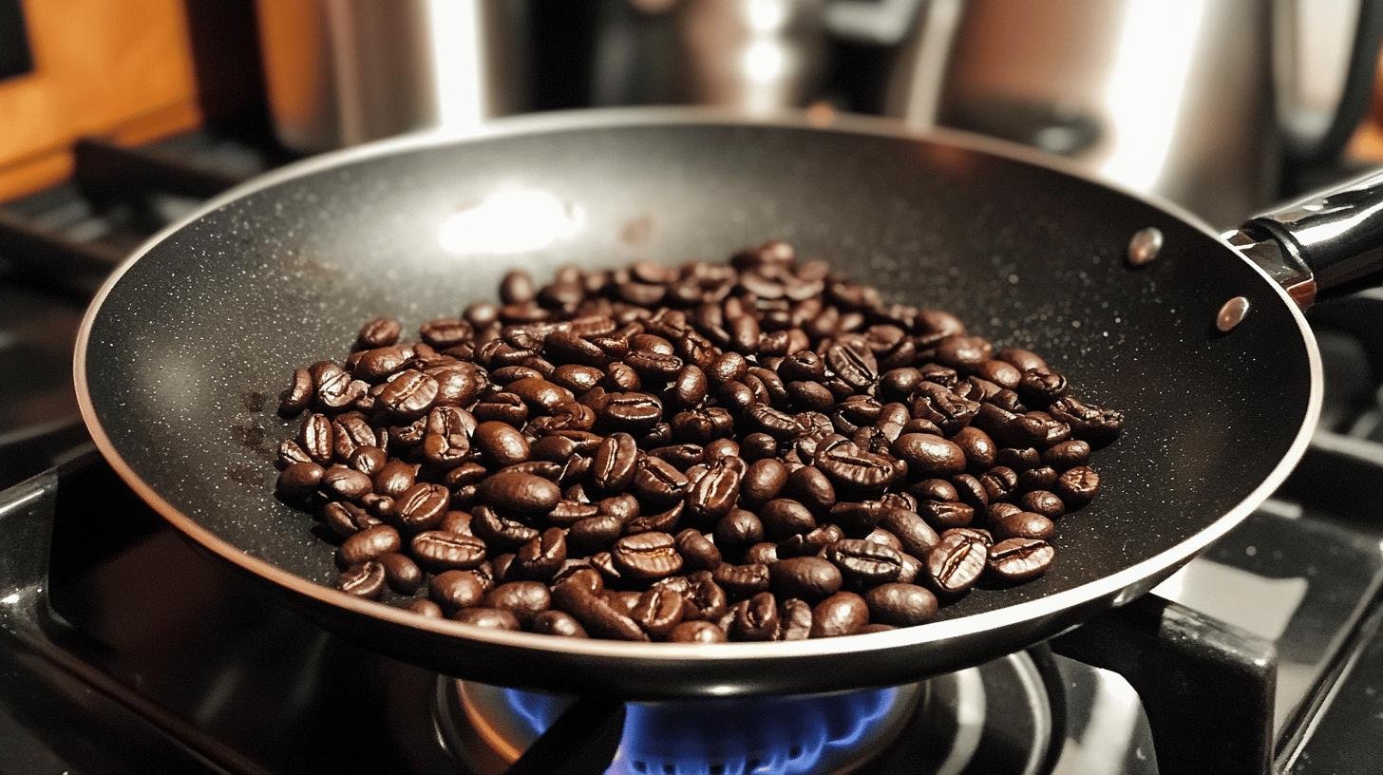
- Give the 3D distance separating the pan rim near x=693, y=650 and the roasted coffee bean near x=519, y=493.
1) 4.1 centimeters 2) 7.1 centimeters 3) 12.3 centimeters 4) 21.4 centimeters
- 2
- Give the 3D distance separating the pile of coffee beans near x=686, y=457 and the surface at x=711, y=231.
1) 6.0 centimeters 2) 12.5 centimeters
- 2
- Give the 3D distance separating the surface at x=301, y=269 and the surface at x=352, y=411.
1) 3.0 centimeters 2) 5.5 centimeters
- 2
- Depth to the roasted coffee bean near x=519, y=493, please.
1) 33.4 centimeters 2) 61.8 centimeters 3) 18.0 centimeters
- 1
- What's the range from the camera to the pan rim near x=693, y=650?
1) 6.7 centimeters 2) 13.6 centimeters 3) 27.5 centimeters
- 3
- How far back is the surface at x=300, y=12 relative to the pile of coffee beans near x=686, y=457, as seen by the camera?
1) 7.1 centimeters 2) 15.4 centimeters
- 2
